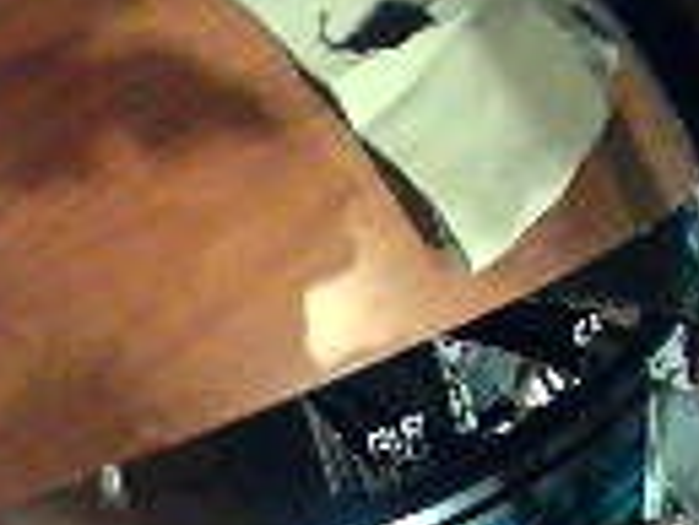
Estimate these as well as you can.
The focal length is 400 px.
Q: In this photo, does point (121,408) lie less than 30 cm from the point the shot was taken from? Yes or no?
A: Yes
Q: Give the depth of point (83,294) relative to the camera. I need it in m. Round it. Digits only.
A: 0.18
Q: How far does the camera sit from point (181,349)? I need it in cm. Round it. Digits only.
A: 19
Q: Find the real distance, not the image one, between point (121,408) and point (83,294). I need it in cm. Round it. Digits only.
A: 6
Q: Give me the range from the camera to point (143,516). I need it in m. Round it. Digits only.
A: 0.78
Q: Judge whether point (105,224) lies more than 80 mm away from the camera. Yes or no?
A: Yes
